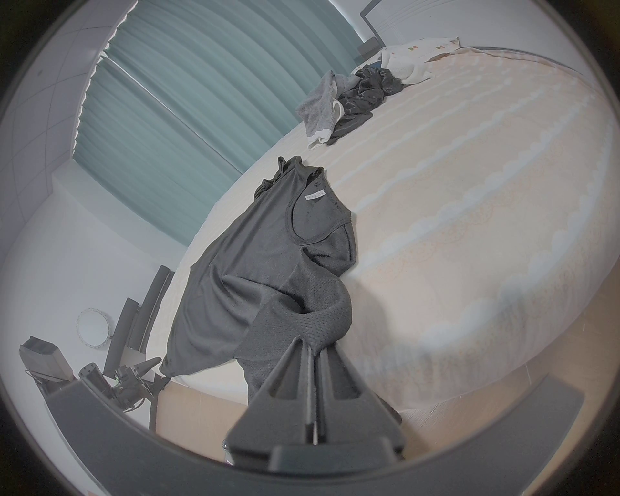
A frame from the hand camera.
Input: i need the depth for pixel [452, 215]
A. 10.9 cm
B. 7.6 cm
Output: A
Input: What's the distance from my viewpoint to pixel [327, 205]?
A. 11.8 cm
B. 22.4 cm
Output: B
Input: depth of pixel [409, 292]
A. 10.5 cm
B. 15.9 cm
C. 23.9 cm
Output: A
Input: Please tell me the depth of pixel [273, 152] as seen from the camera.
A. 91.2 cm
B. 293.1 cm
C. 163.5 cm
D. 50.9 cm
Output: A
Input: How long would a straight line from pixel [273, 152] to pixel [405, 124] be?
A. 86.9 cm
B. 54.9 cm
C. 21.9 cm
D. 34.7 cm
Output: A
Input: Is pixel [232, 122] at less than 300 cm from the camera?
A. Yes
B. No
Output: A
